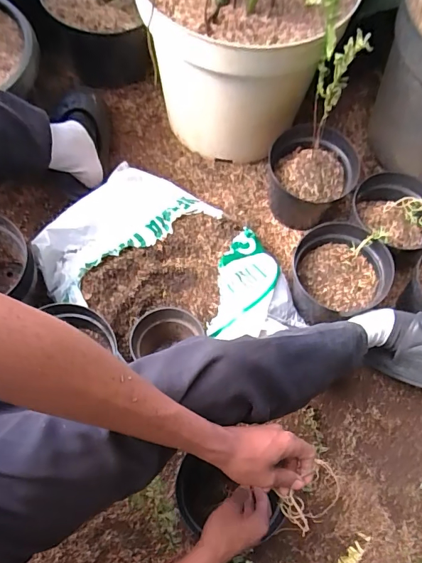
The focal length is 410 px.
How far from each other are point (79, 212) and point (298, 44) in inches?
17.99

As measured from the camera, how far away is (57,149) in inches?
33.16

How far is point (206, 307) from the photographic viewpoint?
78.8 centimetres

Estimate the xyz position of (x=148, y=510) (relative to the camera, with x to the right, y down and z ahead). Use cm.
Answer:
(-11.2, 40.4, 63.2)

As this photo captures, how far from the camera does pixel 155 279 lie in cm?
80.1

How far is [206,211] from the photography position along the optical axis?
88.1 cm

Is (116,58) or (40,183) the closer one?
(40,183)

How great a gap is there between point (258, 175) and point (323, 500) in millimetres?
701

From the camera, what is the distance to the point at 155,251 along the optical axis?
810 mm

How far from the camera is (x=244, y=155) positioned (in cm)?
97.5

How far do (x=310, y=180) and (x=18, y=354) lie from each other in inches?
28.16

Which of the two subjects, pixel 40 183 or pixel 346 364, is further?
pixel 40 183

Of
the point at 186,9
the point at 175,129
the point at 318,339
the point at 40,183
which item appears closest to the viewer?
the point at 318,339

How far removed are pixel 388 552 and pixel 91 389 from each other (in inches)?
25.18

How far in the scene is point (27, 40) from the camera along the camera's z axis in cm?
84.3

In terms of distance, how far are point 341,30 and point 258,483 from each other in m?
0.724

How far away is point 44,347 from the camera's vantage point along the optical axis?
264 mm

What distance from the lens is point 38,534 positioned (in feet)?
1.074

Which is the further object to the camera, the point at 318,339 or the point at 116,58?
the point at 116,58

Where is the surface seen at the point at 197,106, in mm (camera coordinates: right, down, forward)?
(-27, -302, 883)

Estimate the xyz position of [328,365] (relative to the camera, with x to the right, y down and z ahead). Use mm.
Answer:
(162, 124, 549)

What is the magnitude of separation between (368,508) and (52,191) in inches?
35.04

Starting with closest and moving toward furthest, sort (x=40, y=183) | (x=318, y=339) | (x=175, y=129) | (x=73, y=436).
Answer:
(x=73, y=436)
(x=318, y=339)
(x=40, y=183)
(x=175, y=129)
